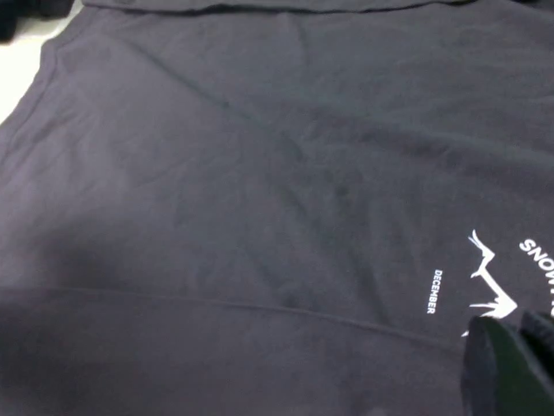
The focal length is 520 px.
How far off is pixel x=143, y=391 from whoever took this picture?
33.1 cm
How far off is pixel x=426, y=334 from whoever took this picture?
29.2 cm
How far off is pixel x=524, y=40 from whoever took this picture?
38.3 cm
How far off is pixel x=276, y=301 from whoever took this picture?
33.4 cm
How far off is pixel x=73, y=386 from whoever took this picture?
34.9 cm
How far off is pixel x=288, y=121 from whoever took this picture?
41.3 cm
